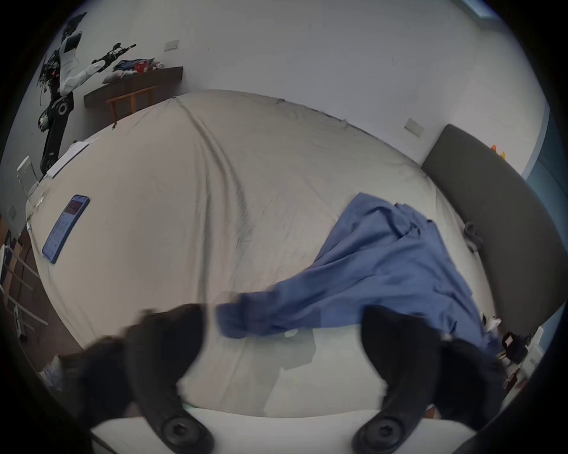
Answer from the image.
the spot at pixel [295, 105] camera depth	100.5 centimeters.
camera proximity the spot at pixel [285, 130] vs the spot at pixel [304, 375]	The spot at pixel [304, 375].
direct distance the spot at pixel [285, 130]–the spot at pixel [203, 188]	44.2 centimeters.
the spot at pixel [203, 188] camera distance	28.3 centimeters.
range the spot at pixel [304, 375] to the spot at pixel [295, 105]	136.2 centimeters.
